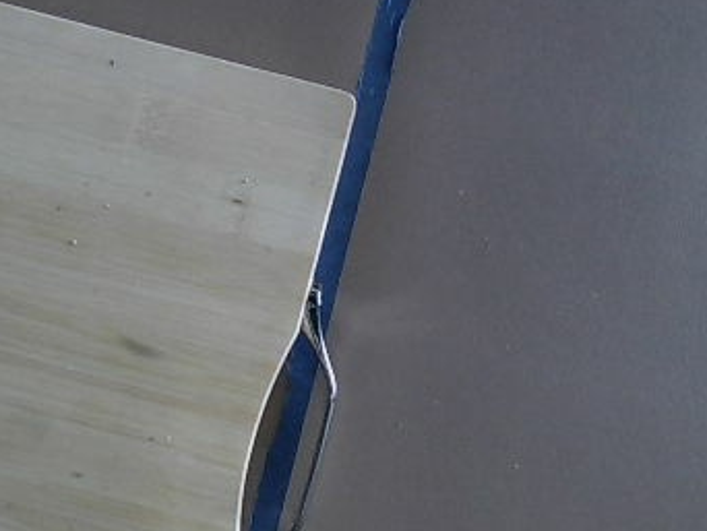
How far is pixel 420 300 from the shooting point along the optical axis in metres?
0.336

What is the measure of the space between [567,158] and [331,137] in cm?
8.3

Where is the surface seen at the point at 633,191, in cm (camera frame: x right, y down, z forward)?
(9.6, -2.5, 34.2)

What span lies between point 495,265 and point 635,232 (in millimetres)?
50

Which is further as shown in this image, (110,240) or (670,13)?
(670,13)

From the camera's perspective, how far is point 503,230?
33.8 centimetres

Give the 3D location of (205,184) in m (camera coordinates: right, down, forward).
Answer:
(-0.050, -0.027, 0.319)

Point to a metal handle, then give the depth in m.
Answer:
[317,463], 0.333 m

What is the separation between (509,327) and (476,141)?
0.215 ft

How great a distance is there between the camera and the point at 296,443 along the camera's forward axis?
332mm

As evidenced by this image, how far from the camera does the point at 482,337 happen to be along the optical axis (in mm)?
338

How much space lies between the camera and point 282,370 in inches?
13.01

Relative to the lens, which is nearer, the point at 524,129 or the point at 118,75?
the point at 118,75

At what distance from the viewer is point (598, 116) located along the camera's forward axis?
1.118 feet

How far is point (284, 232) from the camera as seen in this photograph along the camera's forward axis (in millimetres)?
321

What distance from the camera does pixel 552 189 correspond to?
0.340 metres

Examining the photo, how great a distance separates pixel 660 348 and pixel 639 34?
10.8 centimetres
